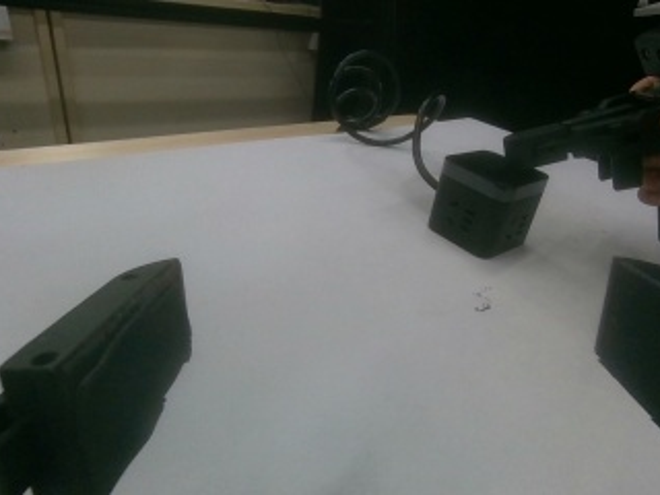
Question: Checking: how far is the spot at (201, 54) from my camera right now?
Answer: 143.6 cm.

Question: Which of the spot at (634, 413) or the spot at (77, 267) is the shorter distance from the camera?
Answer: The spot at (634, 413).

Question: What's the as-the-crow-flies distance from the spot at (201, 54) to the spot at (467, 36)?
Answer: 85.1 cm.

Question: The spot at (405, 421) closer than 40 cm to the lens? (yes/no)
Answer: Yes.

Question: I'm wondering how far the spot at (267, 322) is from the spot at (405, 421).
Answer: 8.4 cm.

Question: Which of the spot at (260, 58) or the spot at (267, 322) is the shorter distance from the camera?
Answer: The spot at (267, 322).

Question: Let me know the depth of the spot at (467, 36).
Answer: 100.3 cm.

